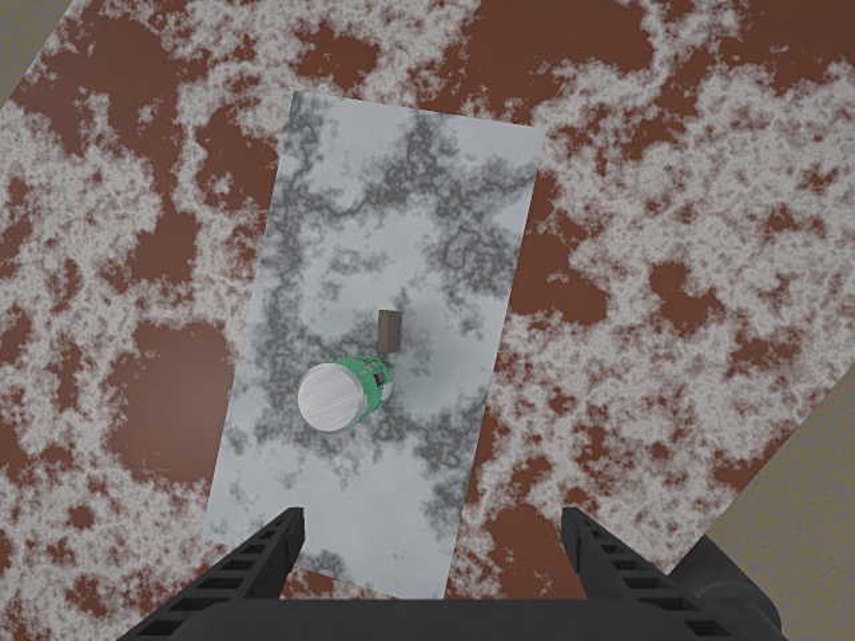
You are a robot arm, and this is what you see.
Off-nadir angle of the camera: 8°
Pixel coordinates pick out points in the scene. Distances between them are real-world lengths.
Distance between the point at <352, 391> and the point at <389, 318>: 9.1 cm
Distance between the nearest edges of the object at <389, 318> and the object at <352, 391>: 1.7 cm
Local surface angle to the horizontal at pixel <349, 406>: 1°
